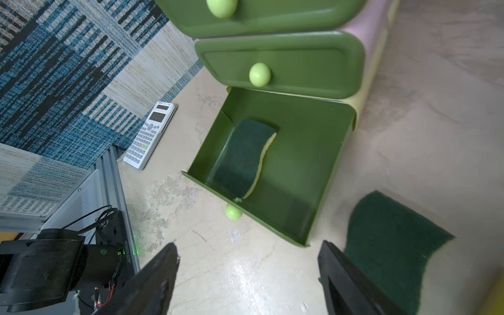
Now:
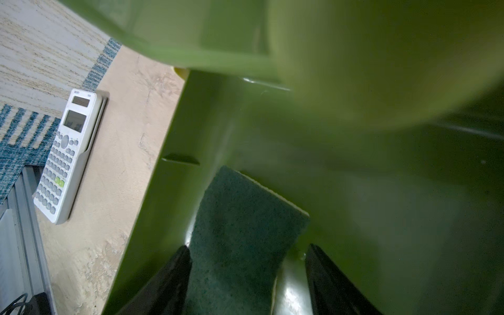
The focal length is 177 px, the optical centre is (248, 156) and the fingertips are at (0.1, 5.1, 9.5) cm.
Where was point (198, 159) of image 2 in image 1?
[232, 119]
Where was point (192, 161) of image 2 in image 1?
[230, 119]
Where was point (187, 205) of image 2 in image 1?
[224, 138]
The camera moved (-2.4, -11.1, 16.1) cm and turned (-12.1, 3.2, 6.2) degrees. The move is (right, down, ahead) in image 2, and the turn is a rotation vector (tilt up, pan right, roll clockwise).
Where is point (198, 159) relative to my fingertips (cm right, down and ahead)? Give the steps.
Match in image 1: (232, 119)
Lens distortion: small, but non-square pixels can throw off triangulation
Estimated depth ~ 14.7 cm
Right of the camera = (x - centre x) * depth / focal length = (198 - 248) * 14.7 / 177 = -4.2 cm
Down from the camera = (y - centre y) * depth / focal length = (159 - 156) * 14.7 / 177 = 0.2 cm
From the fingertips = (right, down, depth) - fingertips = (-4.2, 0.2, 14.7) - (0.1, 5.1, 9.5) = (-4.3, -4.9, 5.2) cm
If I closed now, would that point be between the fingertips? no
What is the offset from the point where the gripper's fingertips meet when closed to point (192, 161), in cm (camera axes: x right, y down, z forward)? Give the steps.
Match in image 1: (230, 119)
Lens distortion: small, but non-square pixels can throw off triangulation
Estimated depth ~ 14.3 cm
Right of the camera = (x - centre x) * depth / focal length = (192 - 248) * 14.3 / 177 = -4.5 cm
Down from the camera = (y - centre y) * depth / focal length = (161 - 156) * 14.3 / 177 = 0.4 cm
From the fingertips = (right, down, depth) - fingertips = (-4.5, 0.4, 14.3) - (0.1, 5.1, 9.5) = (-4.6, -4.7, 4.8) cm
If I closed now, would that point be between the fingertips? no
